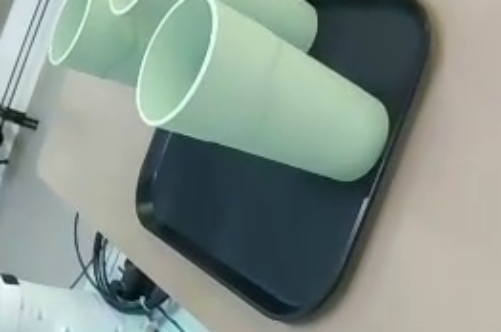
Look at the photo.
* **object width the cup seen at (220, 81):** 2.8 in
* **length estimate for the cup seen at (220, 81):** 6.7 in
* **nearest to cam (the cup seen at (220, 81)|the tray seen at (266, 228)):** the cup
